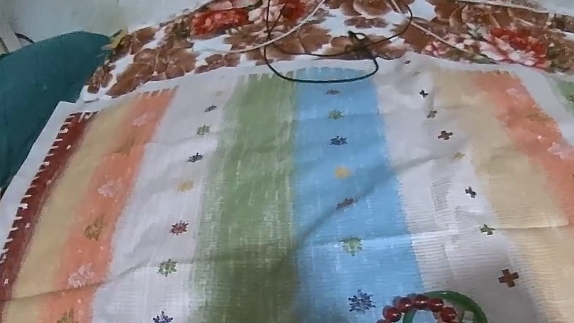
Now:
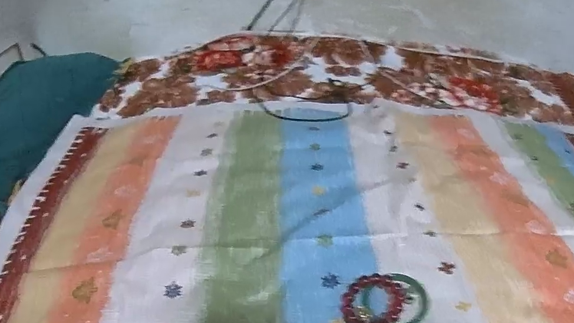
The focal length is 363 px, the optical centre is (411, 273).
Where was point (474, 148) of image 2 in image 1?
[527, 111]
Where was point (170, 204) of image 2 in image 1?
[160, 203]
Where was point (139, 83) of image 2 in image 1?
[131, 56]
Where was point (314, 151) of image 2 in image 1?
[335, 120]
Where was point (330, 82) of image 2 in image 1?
[352, 36]
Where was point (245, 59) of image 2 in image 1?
[251, 16]
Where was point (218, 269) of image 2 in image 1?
[216, 291]
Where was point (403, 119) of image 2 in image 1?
[442, 76]
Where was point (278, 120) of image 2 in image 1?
[290, 83]
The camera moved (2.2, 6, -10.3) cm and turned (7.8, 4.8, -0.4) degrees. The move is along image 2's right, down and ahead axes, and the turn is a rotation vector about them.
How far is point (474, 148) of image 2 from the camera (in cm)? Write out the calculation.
Same point in image 1: (527, 111)
Lens distortion: too large to triangulate
Depth ≈ 70.0 cm
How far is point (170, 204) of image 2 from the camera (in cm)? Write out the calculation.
Same point in image 1: (160, 203)
Lens distortion: too large to triangulate
Depth ≈ 42.9 cm
